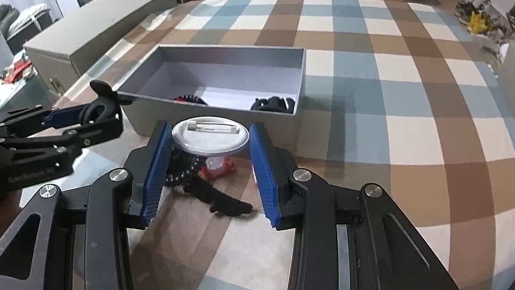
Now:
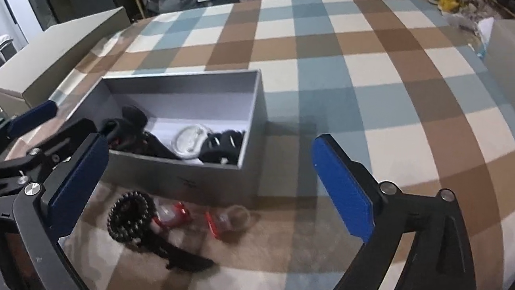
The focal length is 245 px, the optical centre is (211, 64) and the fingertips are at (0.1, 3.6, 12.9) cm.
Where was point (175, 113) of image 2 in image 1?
[225, 82]
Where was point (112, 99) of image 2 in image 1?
[165, 67]
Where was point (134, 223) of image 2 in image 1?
[185, 169]
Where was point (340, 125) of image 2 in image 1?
[366, 108]
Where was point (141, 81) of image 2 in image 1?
[196, 50]
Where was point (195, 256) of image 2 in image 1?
[237, 201]
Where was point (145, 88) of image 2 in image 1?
[199, 58]
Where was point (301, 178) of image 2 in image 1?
[331, 146]
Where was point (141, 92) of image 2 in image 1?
[195, 61]
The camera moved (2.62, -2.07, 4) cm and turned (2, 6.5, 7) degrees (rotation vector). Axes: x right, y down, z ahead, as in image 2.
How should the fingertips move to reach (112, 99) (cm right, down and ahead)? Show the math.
In image 1: (165, 67)
Lens distortion: too large to triangulate
Depth by eye ≈ 27.6 cm
Right of the camera ≈ -11.9 cm
Down from the camera ≈ 4.3 cm
From the fingertips = (right, down, depth) - fingertips = (-11.9, 4.3, 27.6) - (0.1, 3.6, 12.9) = (-12.0, 0.7, 14.7) cm
Between the fingers? no
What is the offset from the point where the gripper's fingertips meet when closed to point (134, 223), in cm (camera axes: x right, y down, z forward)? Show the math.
In image 1: (185, 169)
Lens distortion: too large to triangulate
Depth by eye ≈ 15.4 cm
Right of the camera ≈ -6.0 cm
Down from the camera ≈ 12.4 cm
From the fingertips = (right, down, depth) - fingertips = (-6.0, 12.4, 15.4) - (0.1, 3.6, 12.9) = (-6.1, 8.8, 2.5) cm
Between the fingers? no
